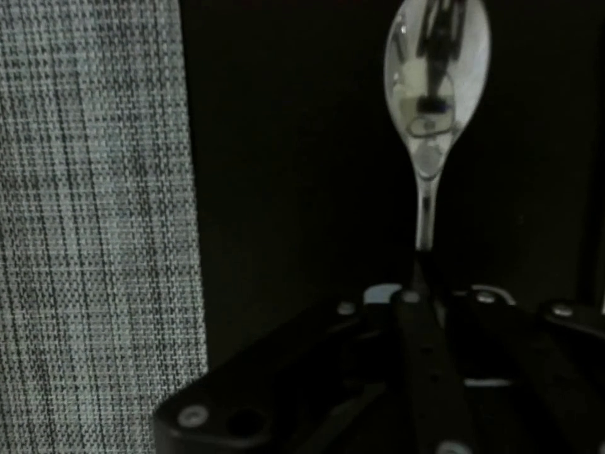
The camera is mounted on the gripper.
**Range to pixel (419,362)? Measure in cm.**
about 9.1 centimeters

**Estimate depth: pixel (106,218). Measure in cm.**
about 17.9 centimeters

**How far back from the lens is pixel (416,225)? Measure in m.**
about 0.168 meters

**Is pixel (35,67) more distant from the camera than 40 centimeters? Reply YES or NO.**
NO

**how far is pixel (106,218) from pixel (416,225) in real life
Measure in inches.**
about 4.5 inches

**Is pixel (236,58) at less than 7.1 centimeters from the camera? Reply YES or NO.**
NO

